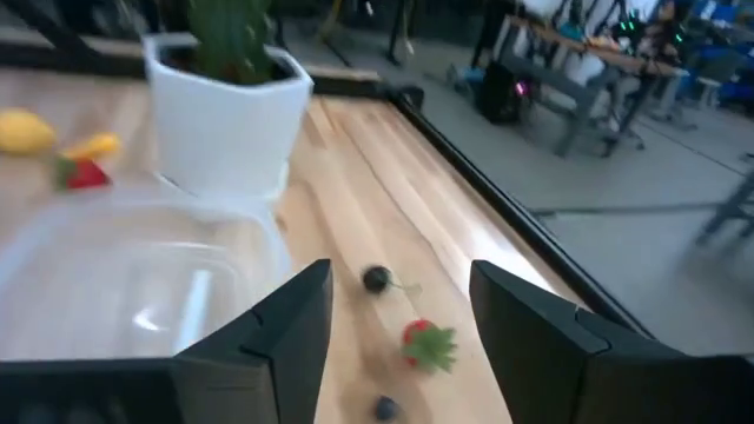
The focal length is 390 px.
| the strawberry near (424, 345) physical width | 4.0 centimeters |
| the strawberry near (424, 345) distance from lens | 27.7 centimeters |
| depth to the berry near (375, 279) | 32.8 centimeters |
